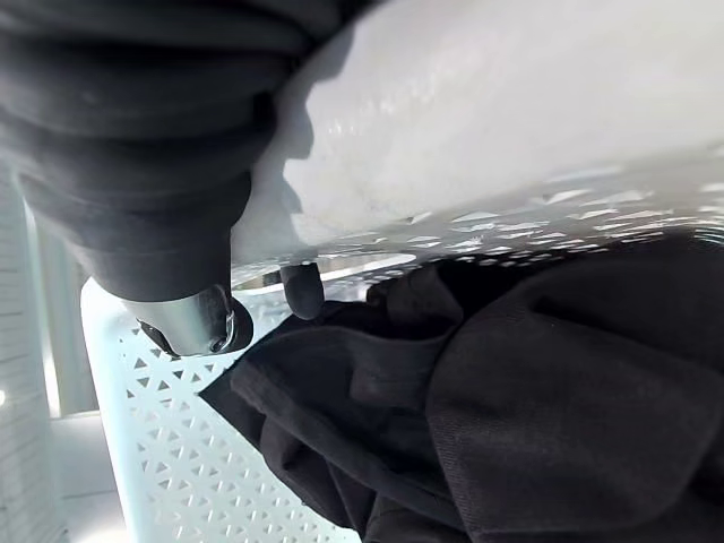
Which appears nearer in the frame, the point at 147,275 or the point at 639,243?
the point at 147,275

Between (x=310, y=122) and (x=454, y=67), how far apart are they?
0.87 inches

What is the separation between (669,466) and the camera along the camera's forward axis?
0.073m

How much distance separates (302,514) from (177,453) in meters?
0.097

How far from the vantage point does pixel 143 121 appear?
0.044m

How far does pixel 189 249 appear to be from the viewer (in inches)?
2.51

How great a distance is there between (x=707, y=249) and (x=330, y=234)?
0.090m

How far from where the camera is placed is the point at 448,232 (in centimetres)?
7.6

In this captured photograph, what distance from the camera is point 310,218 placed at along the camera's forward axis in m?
0.068

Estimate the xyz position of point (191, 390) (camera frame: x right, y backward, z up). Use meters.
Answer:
(-0.084, -0.181, -0.057)

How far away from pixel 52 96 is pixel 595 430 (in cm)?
11.6

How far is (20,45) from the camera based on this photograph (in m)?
0.034

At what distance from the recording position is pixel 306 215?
0.068 meters

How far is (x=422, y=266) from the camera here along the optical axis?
0.412ft

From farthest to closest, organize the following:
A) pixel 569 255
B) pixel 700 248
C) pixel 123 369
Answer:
pixel 123 369, pixel 569 255, pixel 700 248

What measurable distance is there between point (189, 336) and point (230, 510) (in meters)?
0.161

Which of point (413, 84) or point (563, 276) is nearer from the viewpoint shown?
point (413, 84)

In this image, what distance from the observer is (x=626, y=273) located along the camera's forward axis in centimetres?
9.4

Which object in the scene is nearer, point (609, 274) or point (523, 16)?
point (523, 16)

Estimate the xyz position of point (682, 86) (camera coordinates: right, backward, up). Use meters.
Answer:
(0.035, -0.036, 0.021)

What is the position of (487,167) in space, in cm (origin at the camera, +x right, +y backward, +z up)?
(1.9, -4.8, 1.6)

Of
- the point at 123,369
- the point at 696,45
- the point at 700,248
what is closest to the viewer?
the point at 696,45

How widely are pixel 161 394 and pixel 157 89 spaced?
0.562 ft
